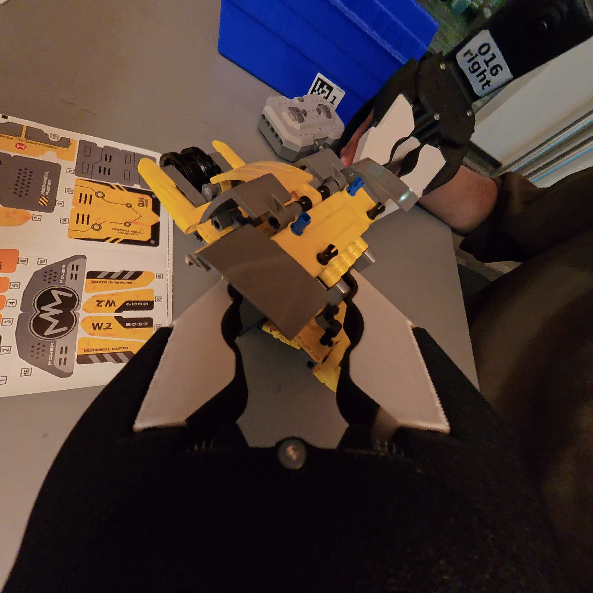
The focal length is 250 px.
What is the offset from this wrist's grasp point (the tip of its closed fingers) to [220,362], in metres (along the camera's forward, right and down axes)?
(-0.075, -0.024, 0.035)

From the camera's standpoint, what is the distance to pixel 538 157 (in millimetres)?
2356

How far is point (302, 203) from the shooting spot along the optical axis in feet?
0.377

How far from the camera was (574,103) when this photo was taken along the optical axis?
208.2 centimetres

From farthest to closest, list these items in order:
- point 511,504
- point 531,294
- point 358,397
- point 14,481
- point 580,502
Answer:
point 531,294 → point 580,502 → point 14,481 → point 358,397 → point 511,504

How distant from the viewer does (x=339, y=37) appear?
0.851 ft

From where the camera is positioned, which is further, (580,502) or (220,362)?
(580,502)

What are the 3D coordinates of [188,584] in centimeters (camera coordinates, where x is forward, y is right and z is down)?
(3.7, -1.6, 4.3)

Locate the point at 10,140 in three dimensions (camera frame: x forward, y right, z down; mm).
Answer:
(173, -199, -108)

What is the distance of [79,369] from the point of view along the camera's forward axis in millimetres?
152

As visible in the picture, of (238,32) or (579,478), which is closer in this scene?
(579,478)

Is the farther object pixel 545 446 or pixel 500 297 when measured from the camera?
pixel 500 297

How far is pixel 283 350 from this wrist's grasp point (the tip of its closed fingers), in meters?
0.087

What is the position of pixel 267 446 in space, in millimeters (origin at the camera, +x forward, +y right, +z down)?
(185, -21, 112)

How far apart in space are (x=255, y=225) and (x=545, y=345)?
0.346 meters

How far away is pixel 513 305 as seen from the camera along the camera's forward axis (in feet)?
1.047

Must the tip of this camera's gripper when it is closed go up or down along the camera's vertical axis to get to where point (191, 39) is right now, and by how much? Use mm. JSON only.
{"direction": "up", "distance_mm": 276}

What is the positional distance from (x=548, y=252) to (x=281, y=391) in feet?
1.256

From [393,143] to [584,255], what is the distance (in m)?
0.278

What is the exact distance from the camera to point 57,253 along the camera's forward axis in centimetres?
16.5

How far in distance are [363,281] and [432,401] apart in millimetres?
64

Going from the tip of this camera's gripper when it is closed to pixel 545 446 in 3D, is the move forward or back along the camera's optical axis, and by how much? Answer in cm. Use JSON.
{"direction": "forward", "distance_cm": 9.5}

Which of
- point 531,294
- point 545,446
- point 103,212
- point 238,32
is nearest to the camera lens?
point 103,212

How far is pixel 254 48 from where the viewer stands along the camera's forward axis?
28.2cm

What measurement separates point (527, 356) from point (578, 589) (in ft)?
0.651

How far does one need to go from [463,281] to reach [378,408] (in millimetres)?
572

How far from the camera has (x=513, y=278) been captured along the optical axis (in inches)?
13.35
